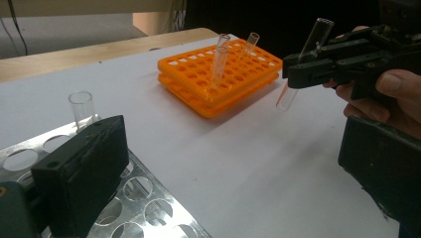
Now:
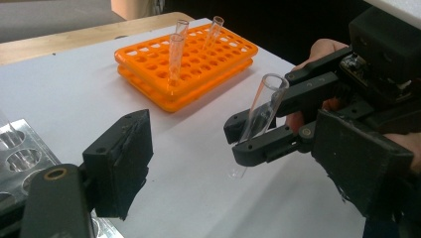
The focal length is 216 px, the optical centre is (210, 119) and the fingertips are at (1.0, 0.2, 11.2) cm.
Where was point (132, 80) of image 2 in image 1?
[172, 88]
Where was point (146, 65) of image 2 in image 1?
[186, 74]
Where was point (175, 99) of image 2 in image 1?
[212, 106]
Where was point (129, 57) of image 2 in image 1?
[171, 66]
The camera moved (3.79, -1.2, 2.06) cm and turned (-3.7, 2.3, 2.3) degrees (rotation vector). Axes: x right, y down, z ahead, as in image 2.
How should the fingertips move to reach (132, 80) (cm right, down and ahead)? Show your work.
Same point in image 1: (172, 88)
Lens distortion: small
Without the rotation = (172, 88) rotated by (3.7, -2.3, -2.3) degrees = (161, 75)
Disparity in x = 161 - 132 = 29 px
Pixels from centre = 161 - 210 = -49 px
Depth = (focal length * move right - pixels from centre * move ahead) / disparity = (216 * 3.79 - (-49) * 2.06) / 29 = (818.64 - (-100.94)) / 29 = 919.58 / 29 = 31.7 cm
Right of the camera = (x - centre x) * depth / focal length = (132 - 210) * 31.7 / 216 = -11.4 cm
Down from the camera = (y - centre y) * depth / focal length = (80 - 119) * 31.7 / 216 = -5.7 cm
Offset = (right, down, depth) - fingertips = (-11.4, -5.7, 31.7) - (1.0, 0.2, 11.2) = (-12.4, -5.9, 20.5) cm
Is that point where the fingertips would close? no
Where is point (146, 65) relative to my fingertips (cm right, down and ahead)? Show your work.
Same point in image 1: (186, 74)
Lens distortion: small
Without the rotation = (186, 74) rotated by (3.7, -2.3, -2.3) degrees = (175, 60)
Disparity in x = 175 - 146 = 29 px
Pixels from centre = 175 - 210 = -35 px
Depth = (focal length * move right - pixels from centre * move ahead) / disparity = (216 * 3.79 - (-35) * 2.06) / 29 = (818.64 - (-72.1)) / 29 = 890.74 / 29 = 30.7 cm
Right of the camera = (x - centre x) * depth / focal length = (146 - 210) * 30.7 / 216 = -9.1 cm
Down from the camera = (y - centre y) * depth / focal length = (65 - 119) * 30.7 / 216 = -7.7 cm
Offset = (right, down, depth) - fingertips = (-9.1, -7.7, 30.7) - (1.0, 0.2, 11.2) = (-10.1, -7.9, 19.5) cm
Is that point where the fingertips would close? no
